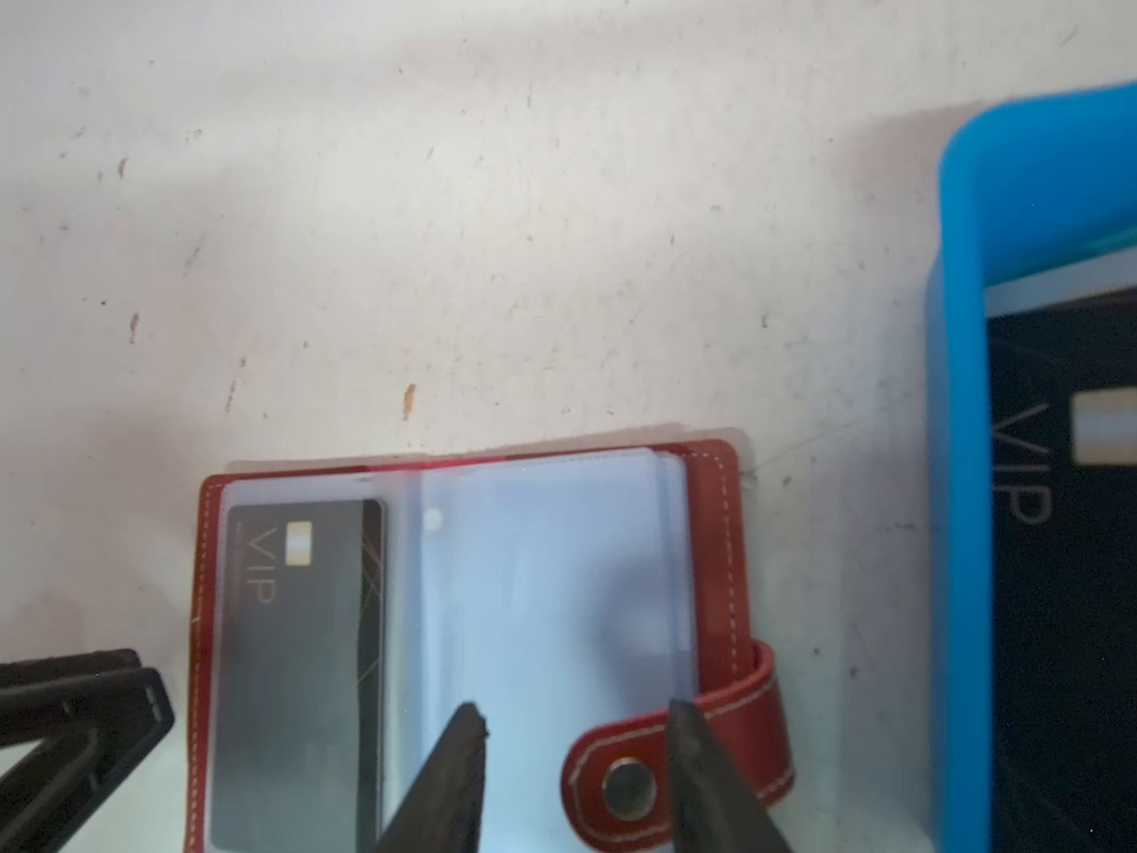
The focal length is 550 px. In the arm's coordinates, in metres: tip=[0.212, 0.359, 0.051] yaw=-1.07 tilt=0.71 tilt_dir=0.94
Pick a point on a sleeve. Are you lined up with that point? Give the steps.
Sleeve: at (546, 592)
Going straight down, the gripper lands at: (613, 678)
Error right in the image ≈ -0.017 m
Error up in the image ≈ 0.017 m
Image right, in the arm's axes = (cos(yaw), sin(yaw)) = (cos(-1.07), sin(-1.07)) = (0.480, -0.877)
Image up, in the arm's axes = (-sin(yaw), cos(yaw)) = (0.877, 0.480)
Move = error right × image right + error up × image up = -0.017 × (0.480, -0.877) + 0.017 × (0.877, 0.480) = (0.007, 0.023) m
Target = tip + move = (0.212, 0.359) + (0.007, 0.023) = (0.219, 0.382) m
Length of the move = √(0.007² + 0.023²) = 0.024 m
Lined up (within 0.02 m)? 0.024 ≥ 0.02, so no
